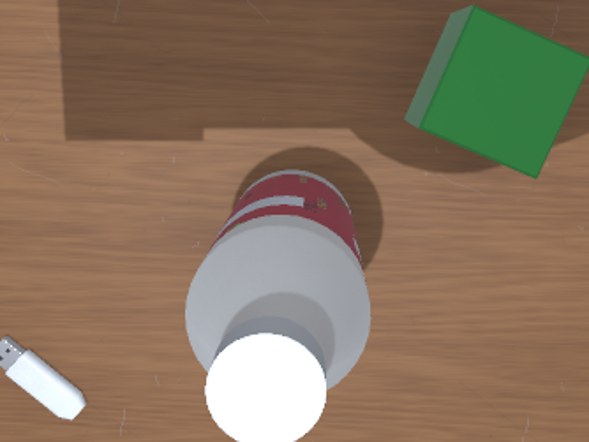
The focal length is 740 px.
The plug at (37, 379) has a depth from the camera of 37.9 cm.
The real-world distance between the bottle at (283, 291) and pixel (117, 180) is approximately 17.8 cm.
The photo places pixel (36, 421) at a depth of 39.2 cm.
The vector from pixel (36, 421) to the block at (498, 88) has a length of 28.0 cm.
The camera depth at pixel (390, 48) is 34.7 cm.
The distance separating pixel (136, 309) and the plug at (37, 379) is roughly 5.8 cm.
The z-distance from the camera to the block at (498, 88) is 29.6 cm.
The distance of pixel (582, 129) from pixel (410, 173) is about 8.7 cm.
